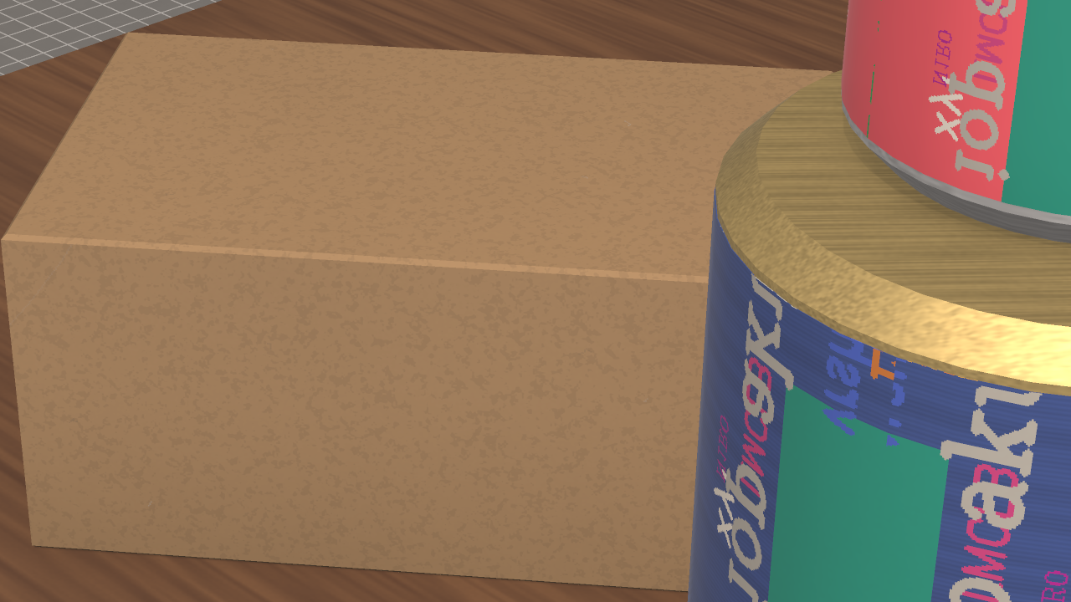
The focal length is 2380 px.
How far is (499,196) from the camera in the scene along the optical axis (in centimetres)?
41.7

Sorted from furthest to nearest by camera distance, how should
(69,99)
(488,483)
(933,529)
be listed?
(69,99)
(488,483)
(933,529)

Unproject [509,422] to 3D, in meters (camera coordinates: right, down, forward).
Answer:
(-0.005, 0.021, 0.410)

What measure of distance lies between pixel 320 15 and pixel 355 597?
0.869ft

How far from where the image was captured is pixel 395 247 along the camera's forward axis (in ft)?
1.311

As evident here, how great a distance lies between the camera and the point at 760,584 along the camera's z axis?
0.249 metres

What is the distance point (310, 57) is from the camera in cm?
46.7

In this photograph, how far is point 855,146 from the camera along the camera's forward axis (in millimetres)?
251

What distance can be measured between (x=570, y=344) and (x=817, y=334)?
6.79 inches

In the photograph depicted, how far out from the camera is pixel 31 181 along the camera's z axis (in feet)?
1.836

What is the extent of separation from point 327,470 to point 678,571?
6.4 cm

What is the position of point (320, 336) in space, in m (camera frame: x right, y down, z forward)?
(-0.036, 0.006, 0.404)

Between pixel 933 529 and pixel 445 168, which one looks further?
pixel 445 168

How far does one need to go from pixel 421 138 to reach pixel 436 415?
0.056 meters

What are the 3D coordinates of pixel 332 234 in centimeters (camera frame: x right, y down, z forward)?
(-3.4, -1.1, 40.3)

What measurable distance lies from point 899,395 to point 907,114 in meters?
0.029

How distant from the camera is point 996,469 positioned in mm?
223

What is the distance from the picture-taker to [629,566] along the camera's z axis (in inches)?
16.62

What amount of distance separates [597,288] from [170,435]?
0.082 m

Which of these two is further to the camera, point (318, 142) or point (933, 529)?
point (318, 142)

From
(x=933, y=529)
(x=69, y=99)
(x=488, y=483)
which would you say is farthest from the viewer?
(x=69, y=99)

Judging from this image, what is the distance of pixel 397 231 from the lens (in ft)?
1.327
